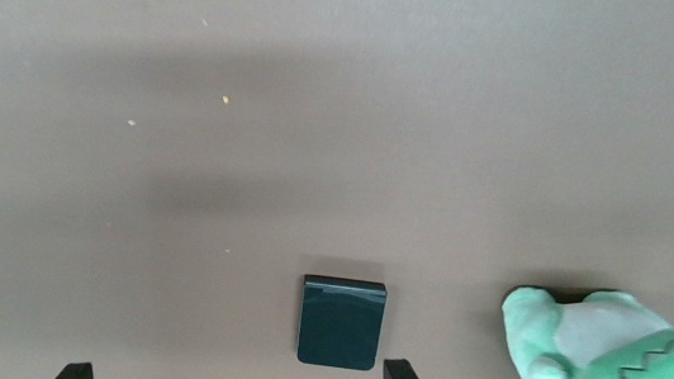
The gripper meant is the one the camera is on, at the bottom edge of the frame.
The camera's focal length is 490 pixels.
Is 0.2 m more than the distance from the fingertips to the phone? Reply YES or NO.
NO.
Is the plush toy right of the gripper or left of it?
Right, I think.
